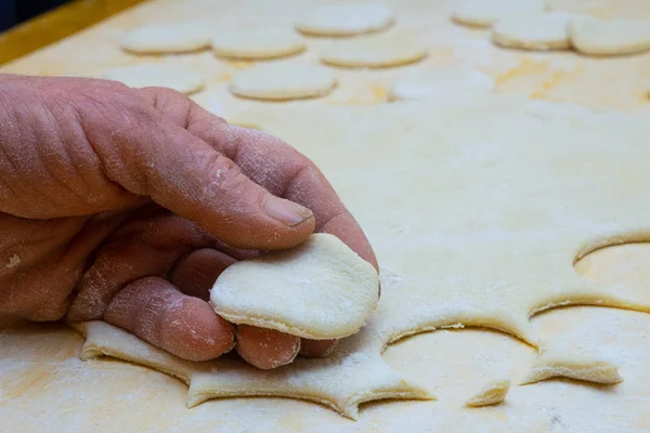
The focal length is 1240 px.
The dough disc held in hand seen at (x=301, y=290) vs pixel (x=450, y=223), which is nearer the lens? -> dough disc held in hand seen at (x=301, y=290)
Measure how far the dough disc held in hand seen at (x=301, y=290) and pixel (x=154, y=149) are from each other. I need it in centimetres. -> 6.5
Tell me how far it is between pixel (x=160, y=355) and pixel (x=450, y=223). I need it in centimetres. -> 14.2
Check: pixel (x=160, y=355) nearer than 20 cm to camera? Return a boolean. -> false
what is distance of pixel (x=154, y=149) to the camera
I need it in centimetres. -> 39.3
What distance separates pixel (x=120, y=243) from the camera, in centimetres? -> 43.0
